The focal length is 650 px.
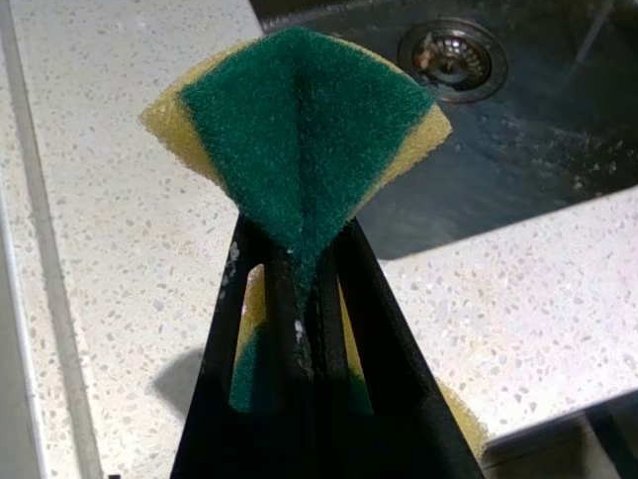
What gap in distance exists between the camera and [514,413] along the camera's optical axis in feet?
1.024

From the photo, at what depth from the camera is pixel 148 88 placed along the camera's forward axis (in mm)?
386

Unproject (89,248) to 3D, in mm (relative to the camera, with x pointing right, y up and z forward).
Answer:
(-123, -5, 333)

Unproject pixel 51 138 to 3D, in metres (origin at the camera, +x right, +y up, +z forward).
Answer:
(-0.158, 0.060, 0.365)

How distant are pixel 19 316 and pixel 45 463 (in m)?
0.066

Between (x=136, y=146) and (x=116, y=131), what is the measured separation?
0.057 feet

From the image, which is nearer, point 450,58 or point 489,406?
point 489,406

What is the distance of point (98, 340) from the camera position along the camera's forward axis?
1.020 ft

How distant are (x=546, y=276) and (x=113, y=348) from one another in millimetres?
222

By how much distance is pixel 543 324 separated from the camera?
333 mm

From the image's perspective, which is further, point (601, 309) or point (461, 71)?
point (461, 71)

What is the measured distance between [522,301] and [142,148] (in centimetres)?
22.2

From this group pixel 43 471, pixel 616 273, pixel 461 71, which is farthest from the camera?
pixel 461 71

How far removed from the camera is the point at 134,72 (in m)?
0.392

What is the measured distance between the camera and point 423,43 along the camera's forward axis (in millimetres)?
723

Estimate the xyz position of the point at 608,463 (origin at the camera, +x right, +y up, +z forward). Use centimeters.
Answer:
(45.1, -35.4, 107.3)

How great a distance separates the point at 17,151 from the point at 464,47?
0.543m

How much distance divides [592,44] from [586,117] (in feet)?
0.335

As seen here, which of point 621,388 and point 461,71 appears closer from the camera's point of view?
point 621,388

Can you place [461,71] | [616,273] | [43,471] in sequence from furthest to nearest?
[461,71], [616,273], [43,471]

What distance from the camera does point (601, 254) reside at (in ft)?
1.166

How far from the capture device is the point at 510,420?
1.019 feet

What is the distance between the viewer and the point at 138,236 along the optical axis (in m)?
0.340
